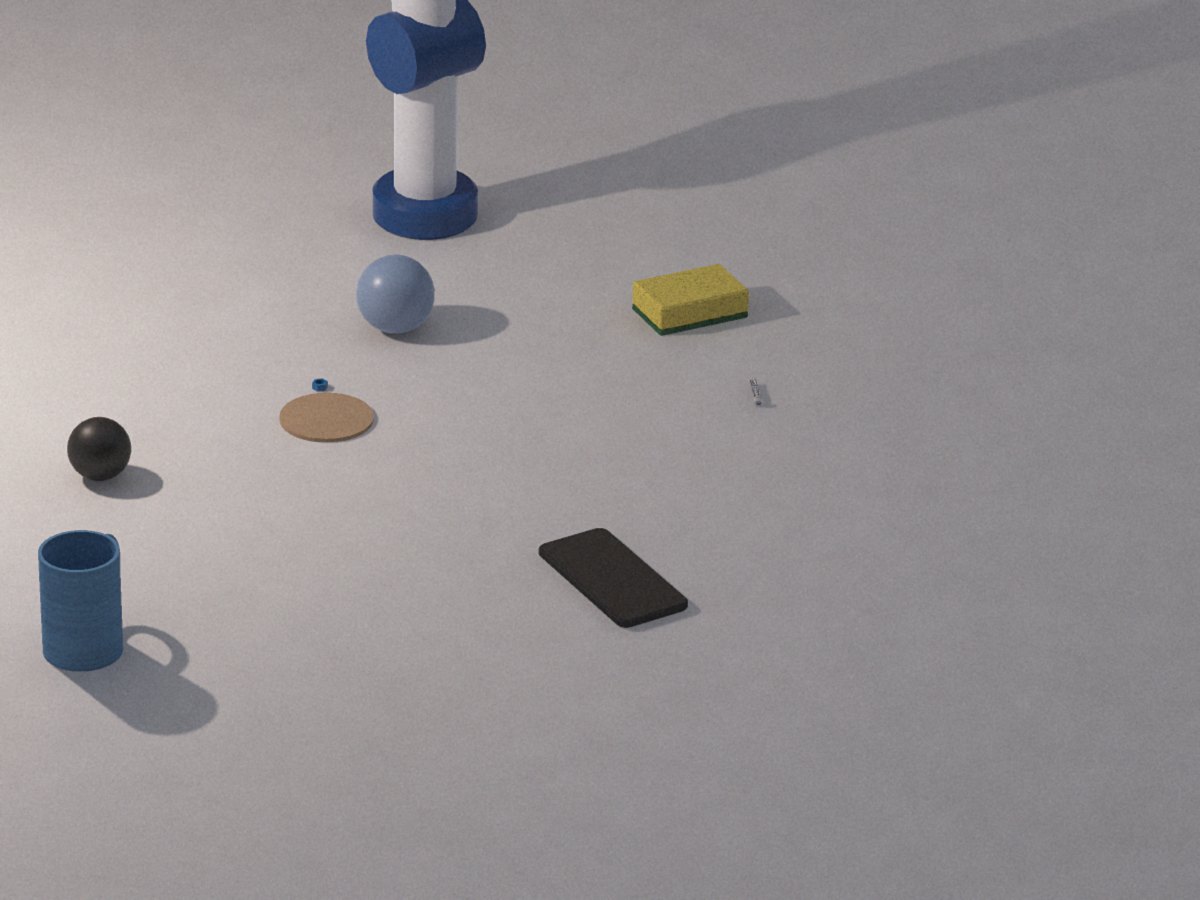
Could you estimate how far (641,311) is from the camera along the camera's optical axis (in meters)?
4.037

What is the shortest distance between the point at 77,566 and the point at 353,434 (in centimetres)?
39.9

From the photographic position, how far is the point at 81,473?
3728mm

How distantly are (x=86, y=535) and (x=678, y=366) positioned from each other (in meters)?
0.699

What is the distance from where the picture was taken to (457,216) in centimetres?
416.4

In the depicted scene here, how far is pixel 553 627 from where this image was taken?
3.555 m

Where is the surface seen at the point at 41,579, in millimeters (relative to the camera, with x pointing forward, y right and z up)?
(3455, -456, -106)

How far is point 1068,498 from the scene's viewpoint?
3.763 metres

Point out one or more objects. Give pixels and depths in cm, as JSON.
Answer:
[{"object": "coaster", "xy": [326, 417], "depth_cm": 384.8}, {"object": "sponge", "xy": [690, 299], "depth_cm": 400.8}]

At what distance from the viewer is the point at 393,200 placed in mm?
4164

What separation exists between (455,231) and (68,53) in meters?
0.592

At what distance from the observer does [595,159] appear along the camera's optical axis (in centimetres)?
433.5

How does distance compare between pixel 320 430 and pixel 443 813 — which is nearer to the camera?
pixel 443 813

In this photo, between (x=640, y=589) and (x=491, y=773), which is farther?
(x=640, y=589)

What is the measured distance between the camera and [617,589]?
3595mm

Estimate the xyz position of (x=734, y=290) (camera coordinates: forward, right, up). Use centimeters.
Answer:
(402.6, 12.8, 15.2)

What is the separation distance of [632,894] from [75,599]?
0.545 metres

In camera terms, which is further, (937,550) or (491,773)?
(937,550)
